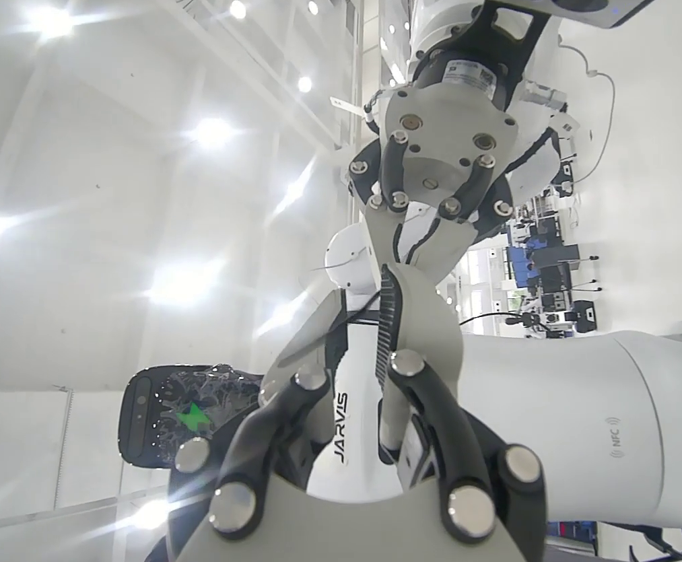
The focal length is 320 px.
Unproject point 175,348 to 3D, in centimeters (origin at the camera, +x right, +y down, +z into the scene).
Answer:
(-215.8, 91.2, 423.5)

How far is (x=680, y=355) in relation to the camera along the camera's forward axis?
0.976 feet

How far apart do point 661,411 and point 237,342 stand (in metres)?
4.67

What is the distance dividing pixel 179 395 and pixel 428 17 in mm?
536

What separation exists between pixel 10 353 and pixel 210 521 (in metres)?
4.97

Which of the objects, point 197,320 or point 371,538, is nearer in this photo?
point 371,538

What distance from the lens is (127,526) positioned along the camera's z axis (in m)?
3.76

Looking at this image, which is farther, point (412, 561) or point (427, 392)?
point (427, 392)

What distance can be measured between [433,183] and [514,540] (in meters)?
0.16

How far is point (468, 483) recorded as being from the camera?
0.197 feet

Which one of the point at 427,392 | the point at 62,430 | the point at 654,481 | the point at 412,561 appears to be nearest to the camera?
the point at 412,561

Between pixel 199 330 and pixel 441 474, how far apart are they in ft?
15.62

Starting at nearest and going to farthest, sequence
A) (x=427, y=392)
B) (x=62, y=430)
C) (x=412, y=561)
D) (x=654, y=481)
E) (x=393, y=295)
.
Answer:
(x=412, y=561) → (x=427, y=392) → (x=393, y=295) → (x=654, y=481) → (x=62, y=430)

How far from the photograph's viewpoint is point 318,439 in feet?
0.29

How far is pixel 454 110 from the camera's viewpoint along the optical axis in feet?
0.56

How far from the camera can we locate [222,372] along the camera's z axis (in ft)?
1.73

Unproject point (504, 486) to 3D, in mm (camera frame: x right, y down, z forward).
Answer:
(34, 42, 62)

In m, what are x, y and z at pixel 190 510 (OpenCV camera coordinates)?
(-0.030, 0.047, 0.062)

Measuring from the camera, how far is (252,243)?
4630 mm

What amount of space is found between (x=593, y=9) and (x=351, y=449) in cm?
37.3

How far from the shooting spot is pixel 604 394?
0.31 meters

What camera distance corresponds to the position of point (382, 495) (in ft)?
1.07

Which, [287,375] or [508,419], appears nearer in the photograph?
[287,375]
